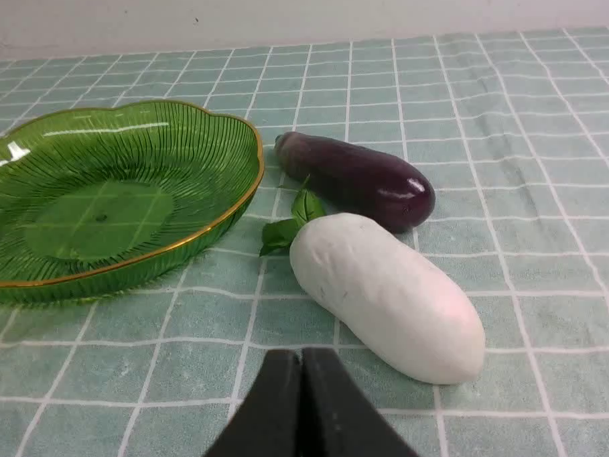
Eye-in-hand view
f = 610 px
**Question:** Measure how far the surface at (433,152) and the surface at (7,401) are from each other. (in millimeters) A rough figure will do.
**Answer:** I get 348 mm.

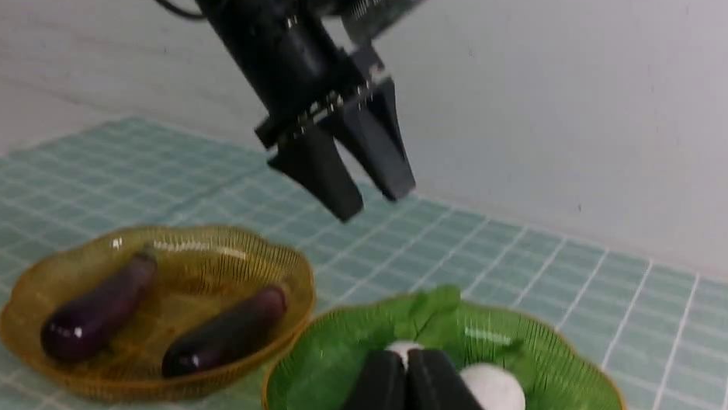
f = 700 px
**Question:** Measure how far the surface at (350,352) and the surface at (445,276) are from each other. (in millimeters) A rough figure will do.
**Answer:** I get 197 mm.

